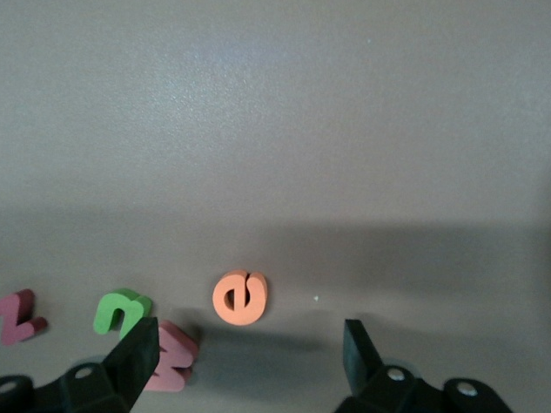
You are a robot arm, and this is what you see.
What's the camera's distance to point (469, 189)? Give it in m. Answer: Around 0.151 meters.
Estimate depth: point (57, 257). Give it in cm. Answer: Around 17.6 centimeters.
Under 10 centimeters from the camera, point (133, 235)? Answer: No.
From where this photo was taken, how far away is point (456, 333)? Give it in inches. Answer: Around 6.2 inches.
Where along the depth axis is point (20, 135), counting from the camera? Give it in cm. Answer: Around 17.2 centimeters.
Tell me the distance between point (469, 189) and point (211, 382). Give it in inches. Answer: Around 6.2 inches.
